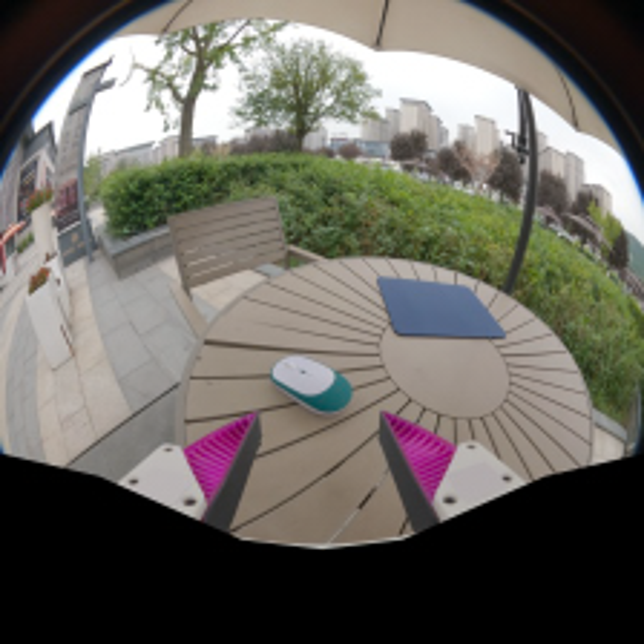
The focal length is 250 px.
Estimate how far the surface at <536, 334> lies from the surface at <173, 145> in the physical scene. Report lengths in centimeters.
519.7
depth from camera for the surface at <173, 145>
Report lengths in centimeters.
302.0
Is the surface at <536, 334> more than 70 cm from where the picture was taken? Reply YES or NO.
NO
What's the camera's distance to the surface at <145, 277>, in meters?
2.107
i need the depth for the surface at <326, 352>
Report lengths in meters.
0.362
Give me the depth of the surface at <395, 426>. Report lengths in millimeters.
132
